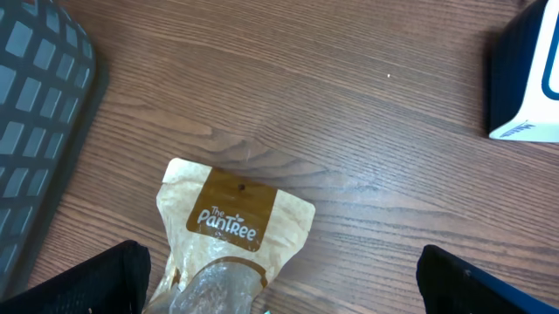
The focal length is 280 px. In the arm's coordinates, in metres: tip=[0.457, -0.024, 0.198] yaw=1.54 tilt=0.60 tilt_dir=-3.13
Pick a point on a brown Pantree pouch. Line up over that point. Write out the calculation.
Brown Pantree pouch: at (238, 222)
Where the gripper would land: (284, 220)
Offset right in the picture ≈ -0.040 m
Offset up in the picture ≈ -0.002 m
Picture right, in the arm's axes = (cos(yaw), sin(yaw)) = (cos(1.54), sin(1.54)) = (0.031, 1.000)
Picture up, in the arm's axes = (-sin(yaw), cos(yaw)) = (-1.000, 0.031)
Move = offset right · picture right + offset up · picture up = -0.040 · (0.031, 1.000) + (-0.002) · (-1.000, 0.031) = (0.001, -0.040) m
Goal = tip + move = (0.457, -0.024) + (0.001, -0.040) = (0.458, -0.064) m
Length of the move = √(0.001² + (-0.040)²) = 0.040 m
Lined up before the move (within 0.02 m)? 0.040 ≥ 0.02, so no
